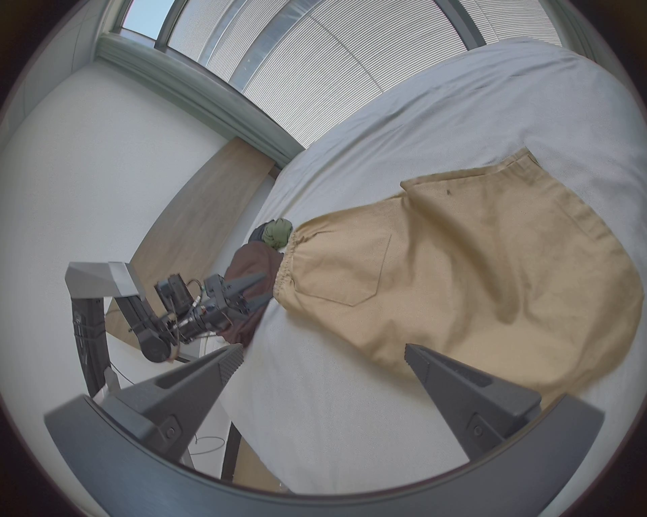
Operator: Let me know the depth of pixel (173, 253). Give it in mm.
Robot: 721 millimeters
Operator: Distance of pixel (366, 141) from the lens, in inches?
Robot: 18.1 inches
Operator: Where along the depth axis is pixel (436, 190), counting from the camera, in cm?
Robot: 17.2 centimeters
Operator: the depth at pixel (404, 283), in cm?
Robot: 17.3 centimeters
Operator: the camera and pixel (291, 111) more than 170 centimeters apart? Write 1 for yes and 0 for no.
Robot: 0
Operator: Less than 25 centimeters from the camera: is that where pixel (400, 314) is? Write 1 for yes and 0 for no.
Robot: 1
